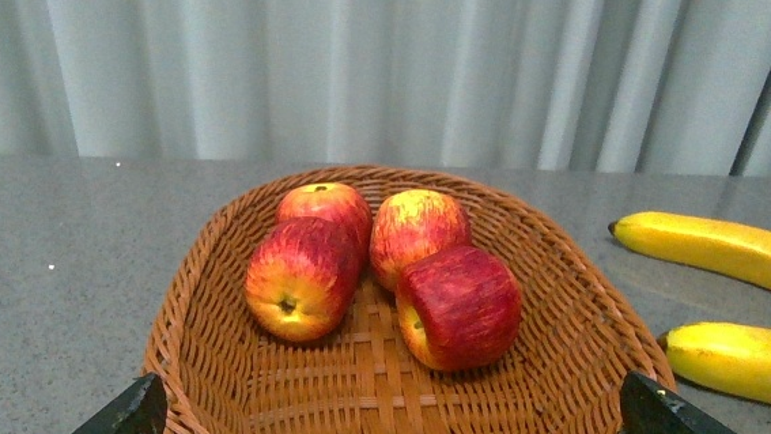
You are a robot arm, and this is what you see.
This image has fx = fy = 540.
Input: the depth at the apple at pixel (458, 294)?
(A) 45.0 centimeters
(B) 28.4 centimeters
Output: B
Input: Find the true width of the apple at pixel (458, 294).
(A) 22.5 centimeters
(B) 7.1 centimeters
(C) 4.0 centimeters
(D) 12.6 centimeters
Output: B
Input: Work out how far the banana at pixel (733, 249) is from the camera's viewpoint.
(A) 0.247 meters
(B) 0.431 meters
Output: B
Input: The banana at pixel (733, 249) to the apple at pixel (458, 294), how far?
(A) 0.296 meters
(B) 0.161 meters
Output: A
